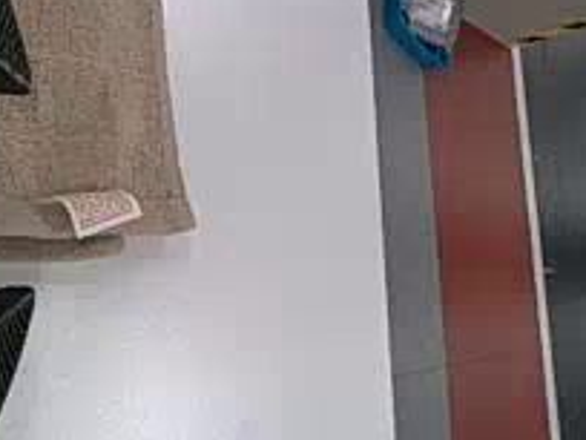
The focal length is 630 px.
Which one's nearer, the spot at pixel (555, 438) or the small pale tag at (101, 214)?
small pale tag at (101, 214)
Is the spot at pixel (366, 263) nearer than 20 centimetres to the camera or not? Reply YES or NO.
NO
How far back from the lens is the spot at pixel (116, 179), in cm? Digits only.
25.1
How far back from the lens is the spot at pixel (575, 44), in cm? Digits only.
373.3
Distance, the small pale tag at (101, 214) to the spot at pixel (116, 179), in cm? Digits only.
2.4
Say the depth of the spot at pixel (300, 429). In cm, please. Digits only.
31.9
